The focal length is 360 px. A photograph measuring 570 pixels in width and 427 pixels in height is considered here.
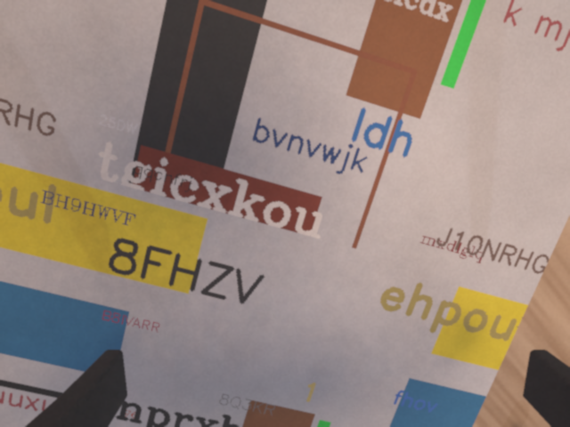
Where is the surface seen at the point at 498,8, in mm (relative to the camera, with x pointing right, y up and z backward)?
(57, 55, -95)

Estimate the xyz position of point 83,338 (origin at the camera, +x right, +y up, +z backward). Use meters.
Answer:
(-0.062, -0.038, -0.109)

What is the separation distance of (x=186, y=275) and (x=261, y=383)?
0.143 ft

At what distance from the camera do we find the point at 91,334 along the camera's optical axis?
0.109 metres

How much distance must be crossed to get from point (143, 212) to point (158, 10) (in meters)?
0.053

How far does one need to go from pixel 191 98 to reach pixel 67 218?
0.049 m

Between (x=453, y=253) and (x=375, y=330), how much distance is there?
0.034m

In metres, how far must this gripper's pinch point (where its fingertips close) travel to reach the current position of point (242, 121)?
0.070

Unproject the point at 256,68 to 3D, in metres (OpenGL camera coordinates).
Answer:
(-0.008, 0.039, -0.095)

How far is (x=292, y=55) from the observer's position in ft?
0.311

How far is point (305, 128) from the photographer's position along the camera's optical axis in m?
0.099

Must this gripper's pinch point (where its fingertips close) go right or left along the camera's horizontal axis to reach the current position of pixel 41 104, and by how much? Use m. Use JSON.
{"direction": "left", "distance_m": 0.075}

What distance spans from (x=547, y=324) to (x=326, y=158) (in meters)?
0.091

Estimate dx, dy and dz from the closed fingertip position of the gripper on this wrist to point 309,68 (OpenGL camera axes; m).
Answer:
(-0.004, 0.080, -0.004)

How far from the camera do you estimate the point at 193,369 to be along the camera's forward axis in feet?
0.371

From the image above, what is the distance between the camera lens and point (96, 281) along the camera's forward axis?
0.106 m

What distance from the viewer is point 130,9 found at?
9.1cm

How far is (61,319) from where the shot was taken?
0.108m

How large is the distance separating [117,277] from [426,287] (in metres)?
0.094

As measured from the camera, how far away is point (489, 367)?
0.118m

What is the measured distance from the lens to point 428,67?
0.097 m
